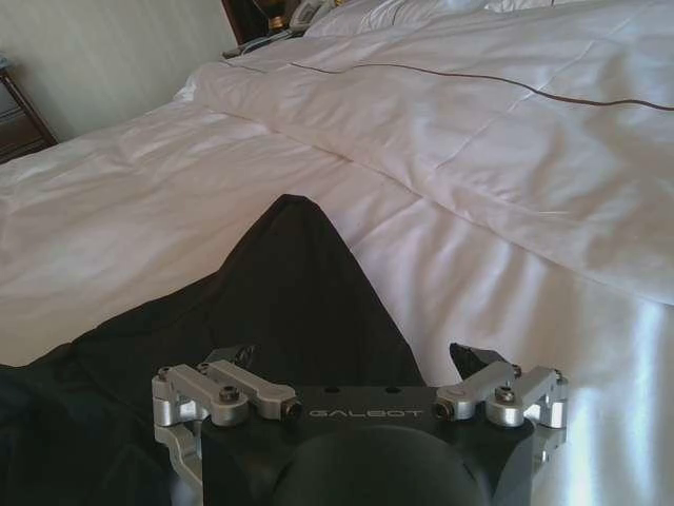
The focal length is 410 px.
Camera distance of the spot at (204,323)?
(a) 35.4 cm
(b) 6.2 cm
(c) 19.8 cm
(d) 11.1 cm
a
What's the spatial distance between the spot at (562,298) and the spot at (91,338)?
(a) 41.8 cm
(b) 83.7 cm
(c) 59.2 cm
a
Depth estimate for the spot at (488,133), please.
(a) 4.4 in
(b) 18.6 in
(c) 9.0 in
b
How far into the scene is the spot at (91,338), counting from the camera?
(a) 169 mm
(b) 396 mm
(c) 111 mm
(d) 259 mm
b
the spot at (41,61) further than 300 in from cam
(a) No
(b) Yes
a
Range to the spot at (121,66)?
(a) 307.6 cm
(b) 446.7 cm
a
